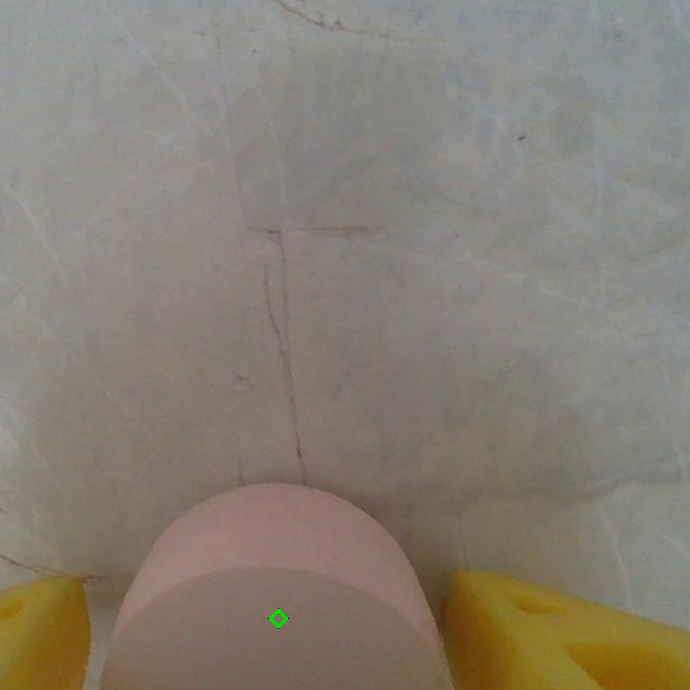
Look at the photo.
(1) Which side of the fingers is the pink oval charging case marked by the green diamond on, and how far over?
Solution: Right: 0.001 m.
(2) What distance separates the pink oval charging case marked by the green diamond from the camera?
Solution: 0.065 m.
